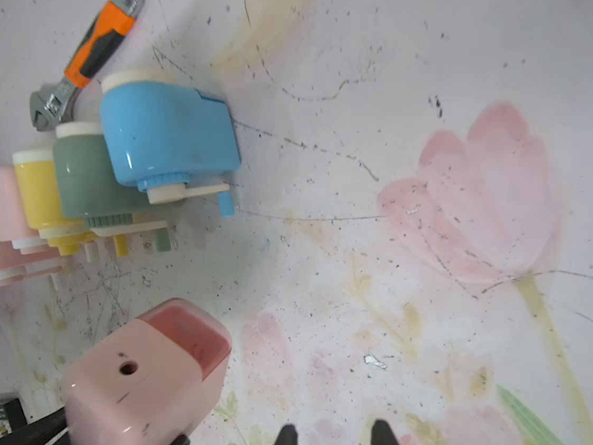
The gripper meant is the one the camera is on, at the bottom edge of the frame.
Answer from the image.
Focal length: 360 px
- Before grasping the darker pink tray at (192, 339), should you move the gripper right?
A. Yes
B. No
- B
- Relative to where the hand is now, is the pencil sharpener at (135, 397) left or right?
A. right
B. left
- B
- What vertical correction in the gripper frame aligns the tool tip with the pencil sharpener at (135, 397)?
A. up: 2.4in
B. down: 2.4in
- B
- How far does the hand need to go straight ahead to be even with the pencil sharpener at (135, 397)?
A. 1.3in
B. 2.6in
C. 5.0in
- B
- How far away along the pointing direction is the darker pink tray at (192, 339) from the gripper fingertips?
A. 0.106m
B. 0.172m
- A
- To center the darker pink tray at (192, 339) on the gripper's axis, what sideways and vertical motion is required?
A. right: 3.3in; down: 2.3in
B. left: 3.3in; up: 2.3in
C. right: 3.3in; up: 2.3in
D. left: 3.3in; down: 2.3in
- D
